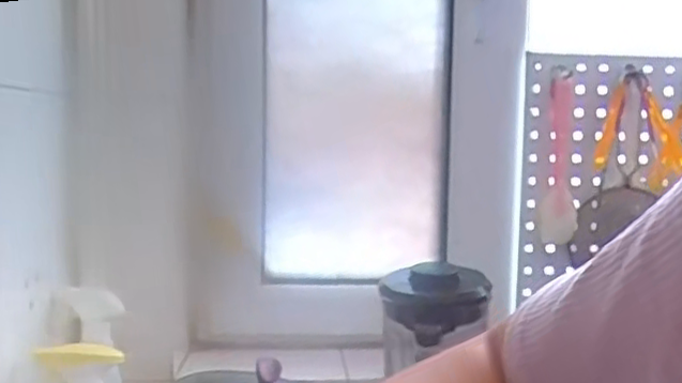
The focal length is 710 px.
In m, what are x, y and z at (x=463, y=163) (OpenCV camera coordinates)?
(0.198, -0.046, 1.156)

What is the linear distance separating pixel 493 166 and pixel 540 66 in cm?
18.8

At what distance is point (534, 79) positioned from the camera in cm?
110.7

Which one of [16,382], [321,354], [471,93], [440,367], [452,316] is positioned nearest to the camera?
[440,367]

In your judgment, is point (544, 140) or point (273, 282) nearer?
point (544, 140)

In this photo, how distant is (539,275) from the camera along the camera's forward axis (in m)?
1.172

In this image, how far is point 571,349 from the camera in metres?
0.313

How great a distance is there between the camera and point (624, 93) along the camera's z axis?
1099 mm

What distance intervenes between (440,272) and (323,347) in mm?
389

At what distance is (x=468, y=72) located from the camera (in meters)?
1.068

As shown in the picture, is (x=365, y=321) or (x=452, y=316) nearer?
(x=452, y=316)

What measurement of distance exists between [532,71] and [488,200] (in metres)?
0.239

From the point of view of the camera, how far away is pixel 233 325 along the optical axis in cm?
126.3

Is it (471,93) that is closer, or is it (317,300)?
(471,93)

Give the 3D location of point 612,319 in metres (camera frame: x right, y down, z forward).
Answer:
(0.114, 0.054, 0.297)

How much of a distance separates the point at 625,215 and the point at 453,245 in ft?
0.938

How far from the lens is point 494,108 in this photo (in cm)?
114.6

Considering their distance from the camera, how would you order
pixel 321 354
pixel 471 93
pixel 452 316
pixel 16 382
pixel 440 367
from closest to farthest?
1. pixel 440 367
2. pixel 16 382
3. pixel 452 316
4. pixel 471 93
5. pixel 321 354

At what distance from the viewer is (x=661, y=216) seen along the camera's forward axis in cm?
27.9

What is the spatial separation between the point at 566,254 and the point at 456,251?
0.188 m

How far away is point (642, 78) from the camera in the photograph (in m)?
1.111

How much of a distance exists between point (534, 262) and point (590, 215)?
117 millimetres

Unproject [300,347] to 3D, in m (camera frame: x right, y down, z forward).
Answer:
(-0.072, 0.274, 1.259)
